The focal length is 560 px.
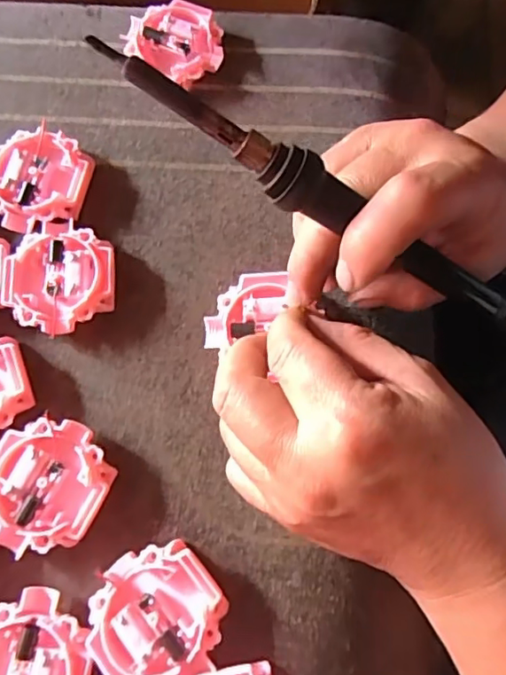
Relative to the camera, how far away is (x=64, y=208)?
28.1 cm

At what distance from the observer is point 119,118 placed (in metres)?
0.297

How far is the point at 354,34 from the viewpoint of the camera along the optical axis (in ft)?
0.978

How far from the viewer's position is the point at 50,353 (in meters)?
0.278

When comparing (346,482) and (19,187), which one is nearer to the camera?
(346,482)

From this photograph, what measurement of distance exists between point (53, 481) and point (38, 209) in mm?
129

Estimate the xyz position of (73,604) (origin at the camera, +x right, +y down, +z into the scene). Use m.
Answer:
(-0.075, 0.111, 0.258)

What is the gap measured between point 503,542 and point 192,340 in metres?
0.157

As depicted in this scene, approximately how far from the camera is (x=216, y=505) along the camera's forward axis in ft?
0.855

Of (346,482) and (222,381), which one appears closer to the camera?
(346,482)

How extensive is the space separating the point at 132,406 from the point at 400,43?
0.253 m

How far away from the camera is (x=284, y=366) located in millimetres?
210

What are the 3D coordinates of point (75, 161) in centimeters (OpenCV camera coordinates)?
(-8.9, -9.2, 28.3)

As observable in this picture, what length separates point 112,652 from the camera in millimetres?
240

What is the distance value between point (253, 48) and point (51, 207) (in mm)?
143

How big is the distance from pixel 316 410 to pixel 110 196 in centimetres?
17.0

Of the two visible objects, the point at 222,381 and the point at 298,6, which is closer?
the point at 222,381

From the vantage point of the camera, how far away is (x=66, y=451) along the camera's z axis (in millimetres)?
259

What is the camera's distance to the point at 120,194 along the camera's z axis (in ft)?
0.958

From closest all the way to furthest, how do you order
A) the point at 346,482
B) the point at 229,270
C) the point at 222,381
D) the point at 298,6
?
the point at 346,482
the point at 222,381
the point at 229,270
the point at 298,6

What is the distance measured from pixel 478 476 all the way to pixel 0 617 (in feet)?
0.648

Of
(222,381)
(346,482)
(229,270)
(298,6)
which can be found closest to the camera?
(346,482)

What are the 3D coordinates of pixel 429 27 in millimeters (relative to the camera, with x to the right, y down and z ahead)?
(343, -604, 988)
